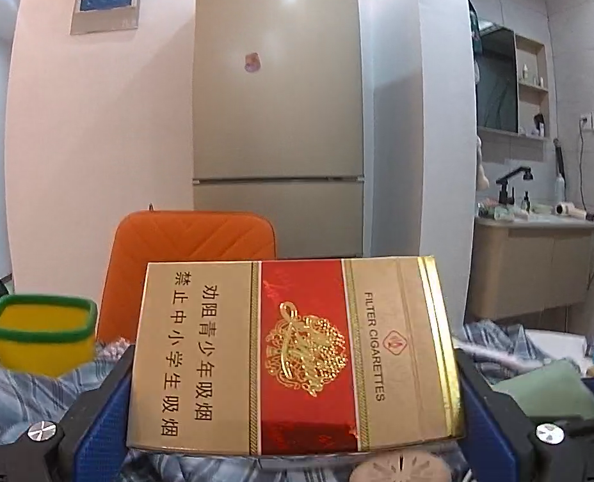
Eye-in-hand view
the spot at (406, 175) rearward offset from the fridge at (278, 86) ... 1.2 feet
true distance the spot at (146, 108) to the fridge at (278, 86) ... 2.4 feet
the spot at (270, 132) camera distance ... 3.7 feet
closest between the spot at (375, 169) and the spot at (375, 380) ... The spot at (375, 380)
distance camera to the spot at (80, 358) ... 1.3 feet
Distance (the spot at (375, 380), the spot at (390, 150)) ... 5.3 feet
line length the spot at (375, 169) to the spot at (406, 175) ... 0.9 feet
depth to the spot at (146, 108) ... 5.0 feet
